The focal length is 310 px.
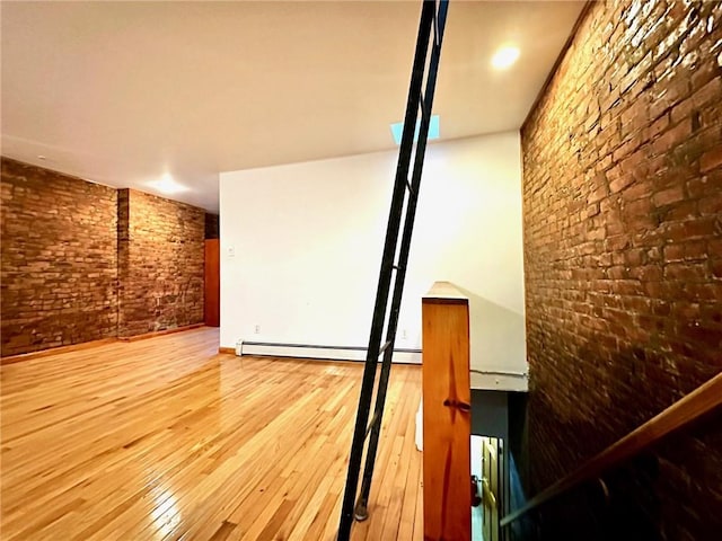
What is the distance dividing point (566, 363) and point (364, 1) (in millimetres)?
2624

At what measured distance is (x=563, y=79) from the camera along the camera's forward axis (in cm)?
210

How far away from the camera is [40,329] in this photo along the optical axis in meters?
4.17

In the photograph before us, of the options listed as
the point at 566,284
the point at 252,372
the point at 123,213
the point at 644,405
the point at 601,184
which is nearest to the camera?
the point at 644,405

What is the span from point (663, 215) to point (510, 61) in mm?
1576

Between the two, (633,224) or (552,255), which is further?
(552,255)

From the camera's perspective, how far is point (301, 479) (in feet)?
5.26

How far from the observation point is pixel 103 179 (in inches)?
186

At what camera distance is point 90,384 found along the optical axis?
120 inches

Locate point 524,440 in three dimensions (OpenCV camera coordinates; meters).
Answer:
(1.64, 1.70, 3.07)

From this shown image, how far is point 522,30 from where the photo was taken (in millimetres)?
1885

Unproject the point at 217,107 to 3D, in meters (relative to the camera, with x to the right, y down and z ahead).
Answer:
(-1.27, -1.44, 2.70)

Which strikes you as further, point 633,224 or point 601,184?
point 601,184

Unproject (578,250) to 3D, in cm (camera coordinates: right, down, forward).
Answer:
(142, -13, 201)

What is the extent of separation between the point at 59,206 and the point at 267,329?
139 inches

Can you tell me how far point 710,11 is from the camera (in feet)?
3.22

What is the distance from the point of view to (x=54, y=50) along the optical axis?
1.97m

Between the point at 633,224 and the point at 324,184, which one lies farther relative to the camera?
the point at 324,184

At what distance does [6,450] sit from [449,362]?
274cm

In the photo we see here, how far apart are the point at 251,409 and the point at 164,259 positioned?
15.5ft

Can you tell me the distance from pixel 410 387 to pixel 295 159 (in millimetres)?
3058

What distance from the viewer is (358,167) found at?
385 centimetres

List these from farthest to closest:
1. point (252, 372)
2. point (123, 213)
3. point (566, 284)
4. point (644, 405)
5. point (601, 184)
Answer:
point (123, 213) → point (252, 372) → point (566, 284) → point (601, 184) → point (644, 405)
